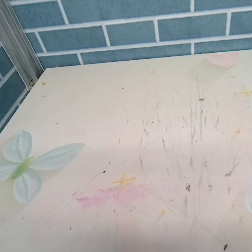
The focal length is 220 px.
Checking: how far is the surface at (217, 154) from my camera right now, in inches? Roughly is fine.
9 inches
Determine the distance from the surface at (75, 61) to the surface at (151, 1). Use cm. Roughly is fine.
19 centimetres
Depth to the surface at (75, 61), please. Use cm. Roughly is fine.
49 centimetres
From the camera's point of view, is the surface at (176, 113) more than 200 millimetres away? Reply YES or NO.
YES
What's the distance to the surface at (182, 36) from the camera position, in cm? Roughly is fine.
42 centimetres
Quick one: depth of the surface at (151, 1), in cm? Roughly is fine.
40 centimetres
